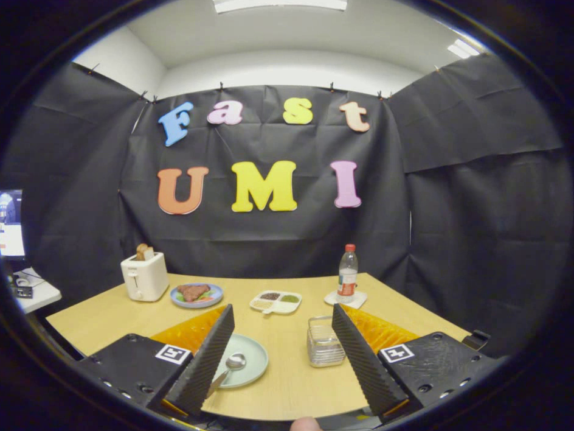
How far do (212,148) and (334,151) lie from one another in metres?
0.714

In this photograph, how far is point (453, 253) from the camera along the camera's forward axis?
702mm

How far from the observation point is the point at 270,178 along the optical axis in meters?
1.055

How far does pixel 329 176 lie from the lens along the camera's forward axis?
1.076 m

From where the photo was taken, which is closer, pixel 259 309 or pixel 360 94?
pixel 259 309

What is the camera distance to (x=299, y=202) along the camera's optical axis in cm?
107.0

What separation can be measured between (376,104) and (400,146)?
1.342 ft

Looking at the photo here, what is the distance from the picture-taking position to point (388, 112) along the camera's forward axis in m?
1.051

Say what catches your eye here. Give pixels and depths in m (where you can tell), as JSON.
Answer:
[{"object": "light wooden table", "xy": [289, 386]}, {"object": "wire cutlery holder", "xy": [325, 343]}, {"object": "clear plastic bottle", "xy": [347, 274]}, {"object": "plate", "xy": [252, 356], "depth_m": 0.299}, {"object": "pale square coaster", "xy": [346, 299], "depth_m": 0.577}, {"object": "white divided dish", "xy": [275, 301], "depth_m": 0.600}]

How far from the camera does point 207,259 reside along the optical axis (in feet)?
3.239

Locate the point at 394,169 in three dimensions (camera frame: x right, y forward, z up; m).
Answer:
(0.665, 1.051, 0.330)

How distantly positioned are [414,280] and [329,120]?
4.132 feet

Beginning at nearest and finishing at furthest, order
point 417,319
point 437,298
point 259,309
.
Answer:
point 417,319
point 259,309
point 437,298

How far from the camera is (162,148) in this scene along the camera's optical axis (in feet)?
3.220

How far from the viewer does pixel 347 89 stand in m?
1.098

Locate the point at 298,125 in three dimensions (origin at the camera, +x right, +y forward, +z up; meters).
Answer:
(0.070, 1.067, 0.621)

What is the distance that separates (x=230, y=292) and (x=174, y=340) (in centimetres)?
68.0

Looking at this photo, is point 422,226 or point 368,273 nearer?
point 422,226
